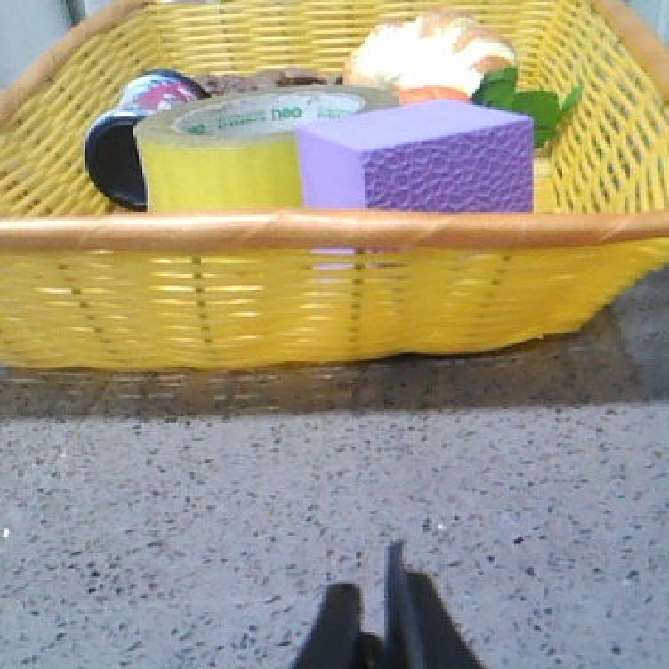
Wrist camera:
Question: Counting sideways only, which of the yellow tape at [230, 159] or the purple block at [415, 161] sits farther from the right side of the frame?
Answer: the yellow tape

Question: Suppose a light puff of air blows the yellow tape at [230, 159] slightly toward the camera's left. Do the yellow tape at [230, 159] and the purple block at [415, 161] end up further apart or closer together?
Answer: further apart

Question: Where would you grab the dark round can at [118, 161], its right or left side, to pull it in toward the middle of the image?
Answer: right

Question: Which direction, left or right, do you sweep the dark round can at [118, 161] to get it closer to the gripper, as the camera sees it?
Answer: right

